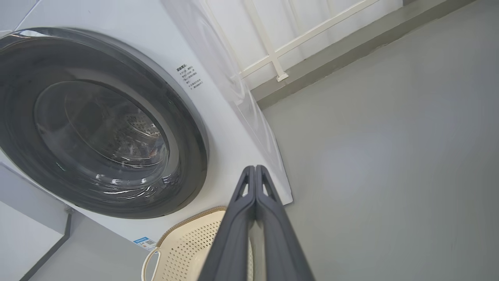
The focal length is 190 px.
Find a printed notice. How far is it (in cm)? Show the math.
Pixel: (189, 75)
Edges: (183, 65), (196, 87)
Span in the image = √((196 - 183)² + (87 - 65)²) = 26 px
True span ≈ 4.5 cm
Distance from the camera = focal length · true span / span in the image = 190 · 4.5 / 26 = 32.9 cm
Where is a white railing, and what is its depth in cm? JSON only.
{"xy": [274, 53], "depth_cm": 99.4}
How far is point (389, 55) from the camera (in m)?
0.940
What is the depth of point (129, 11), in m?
0.290
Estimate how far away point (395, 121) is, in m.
0.615
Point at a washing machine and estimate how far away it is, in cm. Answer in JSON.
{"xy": [135, 131], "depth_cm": 45.7}
